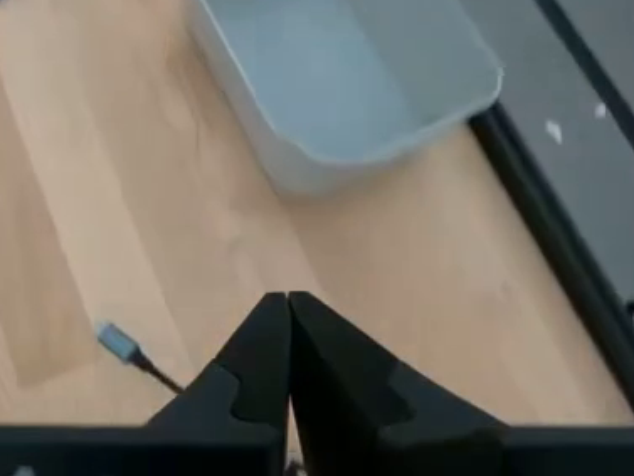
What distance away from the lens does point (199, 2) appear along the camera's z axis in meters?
0.318

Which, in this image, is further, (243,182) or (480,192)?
(480,192)

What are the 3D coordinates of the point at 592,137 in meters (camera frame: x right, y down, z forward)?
(0.747, -0.280, 1.625)

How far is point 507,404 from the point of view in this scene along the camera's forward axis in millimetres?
367

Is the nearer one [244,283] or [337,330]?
[337,330]

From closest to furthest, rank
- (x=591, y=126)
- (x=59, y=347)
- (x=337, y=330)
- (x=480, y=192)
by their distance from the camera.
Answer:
(x=337, y=330)
(x=59, y=347)
(x=480, y=192)
(x=591, y=126)

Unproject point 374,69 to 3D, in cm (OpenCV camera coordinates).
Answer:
(4.0, -12.3, 40.7)

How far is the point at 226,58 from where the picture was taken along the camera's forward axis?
1.062ft

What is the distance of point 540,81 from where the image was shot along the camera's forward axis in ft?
5.353

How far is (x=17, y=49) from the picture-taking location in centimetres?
33.7

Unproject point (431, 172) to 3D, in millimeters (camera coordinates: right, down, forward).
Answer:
(78, -46, 401)

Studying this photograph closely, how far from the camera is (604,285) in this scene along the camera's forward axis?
39.0cm

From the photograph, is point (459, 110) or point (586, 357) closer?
point (459, 110)

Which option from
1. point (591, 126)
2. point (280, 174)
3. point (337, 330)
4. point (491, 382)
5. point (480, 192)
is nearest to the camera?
point (337, 330)

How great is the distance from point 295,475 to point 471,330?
0.147 m

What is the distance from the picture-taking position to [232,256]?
34.2 centimetres

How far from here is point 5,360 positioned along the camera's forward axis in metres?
0.287

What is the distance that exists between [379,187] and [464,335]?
0.111 metres

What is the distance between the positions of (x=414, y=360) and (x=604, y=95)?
1.596 m

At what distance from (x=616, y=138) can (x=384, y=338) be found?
1543mm

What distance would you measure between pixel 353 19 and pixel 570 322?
0.262 m

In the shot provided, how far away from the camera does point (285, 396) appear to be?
2.64 inches

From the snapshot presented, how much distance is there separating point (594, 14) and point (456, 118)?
1739 millimetres
